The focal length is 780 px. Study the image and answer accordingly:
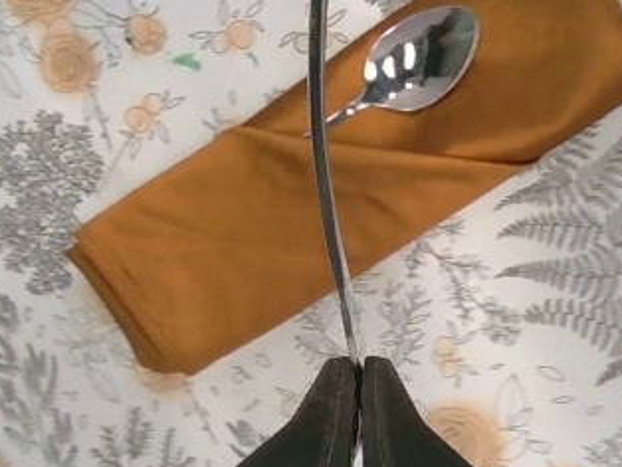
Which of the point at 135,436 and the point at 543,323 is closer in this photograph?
the point at 543,323

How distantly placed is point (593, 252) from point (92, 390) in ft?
0.798

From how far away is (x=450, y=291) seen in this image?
35.0cm

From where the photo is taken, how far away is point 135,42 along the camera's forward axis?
14.51 inches

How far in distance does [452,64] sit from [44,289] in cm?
21.6

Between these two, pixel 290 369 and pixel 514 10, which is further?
pixel 290 369

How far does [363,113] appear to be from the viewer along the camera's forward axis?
1.114ft

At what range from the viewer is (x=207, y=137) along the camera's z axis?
0.365 meters

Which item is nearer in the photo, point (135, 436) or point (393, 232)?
point (393, 232)

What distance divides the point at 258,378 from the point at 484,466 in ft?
0.369

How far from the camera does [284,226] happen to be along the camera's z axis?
341 millimetres

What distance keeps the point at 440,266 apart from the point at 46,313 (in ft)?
0.618

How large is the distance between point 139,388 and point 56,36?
0.169 m

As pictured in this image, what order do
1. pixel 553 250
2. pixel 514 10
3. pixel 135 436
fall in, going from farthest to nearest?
pixel 135 436 > pixel 553 250 > pixel 514 10

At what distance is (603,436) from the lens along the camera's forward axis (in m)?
0.342

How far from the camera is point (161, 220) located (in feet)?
1.143

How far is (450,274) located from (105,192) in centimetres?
16.5

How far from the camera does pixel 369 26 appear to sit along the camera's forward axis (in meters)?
0.353

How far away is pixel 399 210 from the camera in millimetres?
332

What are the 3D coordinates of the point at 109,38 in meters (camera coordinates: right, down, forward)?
(-0.092, -0.089, 0.370)

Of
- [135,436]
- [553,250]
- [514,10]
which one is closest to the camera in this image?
[514,10]

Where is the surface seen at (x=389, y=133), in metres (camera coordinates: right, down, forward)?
(0.034, -0.043, 0.337)

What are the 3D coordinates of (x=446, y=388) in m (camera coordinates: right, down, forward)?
(0.063, 0.072, 0.352)
